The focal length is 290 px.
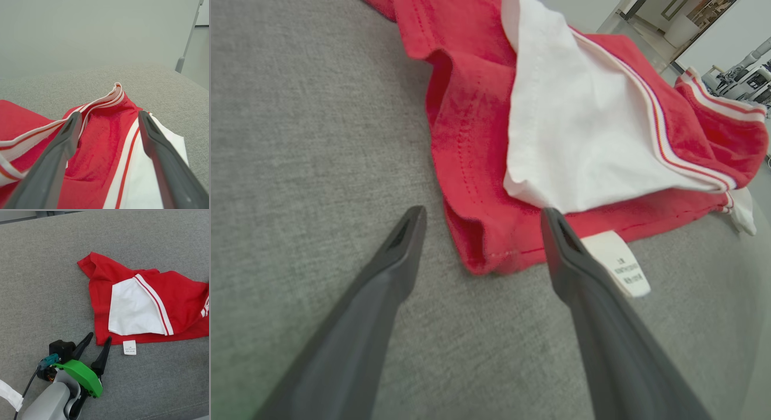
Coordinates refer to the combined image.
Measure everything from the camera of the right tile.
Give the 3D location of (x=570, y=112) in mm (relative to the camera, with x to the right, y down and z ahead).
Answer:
(36, -45, 130)

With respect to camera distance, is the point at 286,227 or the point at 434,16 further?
the point at 434,16

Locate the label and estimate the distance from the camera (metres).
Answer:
(617,263), 0.124 metres

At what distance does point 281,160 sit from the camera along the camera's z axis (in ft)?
0.270

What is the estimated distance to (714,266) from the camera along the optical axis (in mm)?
232

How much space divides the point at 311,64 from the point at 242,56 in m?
0.023

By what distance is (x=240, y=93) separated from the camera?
0.277ft

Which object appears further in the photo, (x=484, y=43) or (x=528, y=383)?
(x=484, y=43)

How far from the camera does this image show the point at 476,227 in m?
0.104

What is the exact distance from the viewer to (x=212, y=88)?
8.0 centimetres

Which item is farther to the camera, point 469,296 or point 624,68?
point 624,68

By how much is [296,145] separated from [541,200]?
0.092m

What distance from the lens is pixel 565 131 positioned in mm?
129

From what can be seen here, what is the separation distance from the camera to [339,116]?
101mm

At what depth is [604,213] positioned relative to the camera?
15.4 cm

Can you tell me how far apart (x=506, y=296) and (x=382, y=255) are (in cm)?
4.8

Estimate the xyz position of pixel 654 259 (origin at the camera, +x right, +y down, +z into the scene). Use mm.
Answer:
(102, 30, 181)
